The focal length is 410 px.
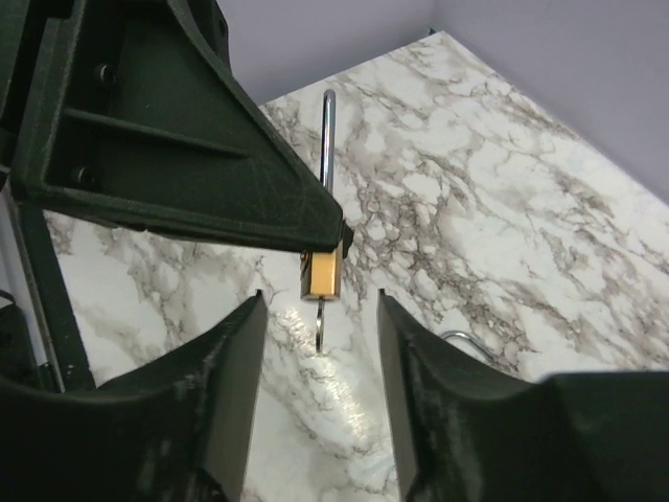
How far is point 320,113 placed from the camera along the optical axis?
629 mm

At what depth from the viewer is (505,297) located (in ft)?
1.548

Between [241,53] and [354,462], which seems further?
[241,53]

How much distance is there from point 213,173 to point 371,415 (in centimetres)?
35.3

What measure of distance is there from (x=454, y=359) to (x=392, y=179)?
0.492m

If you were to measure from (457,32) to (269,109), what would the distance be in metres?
0.366

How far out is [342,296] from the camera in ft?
1.562

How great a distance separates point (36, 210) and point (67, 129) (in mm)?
557

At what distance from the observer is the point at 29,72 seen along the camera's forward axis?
0.111 m

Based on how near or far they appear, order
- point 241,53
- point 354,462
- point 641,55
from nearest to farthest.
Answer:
1. point 354,462
2. point 641,55
3. point 241,53

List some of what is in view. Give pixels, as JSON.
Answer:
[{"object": "key", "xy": [319, 329]}]

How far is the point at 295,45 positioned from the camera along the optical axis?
639 mm

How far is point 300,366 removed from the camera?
0.437 metres

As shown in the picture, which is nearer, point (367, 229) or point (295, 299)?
point (295, 299)

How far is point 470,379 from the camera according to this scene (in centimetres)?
7.5

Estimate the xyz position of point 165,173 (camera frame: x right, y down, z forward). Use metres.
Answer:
(-0.050, -0.023, 0.118)

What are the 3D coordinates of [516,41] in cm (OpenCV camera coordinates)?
(27.4, -32.3, 62.0)

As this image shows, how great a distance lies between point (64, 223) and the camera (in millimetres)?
535
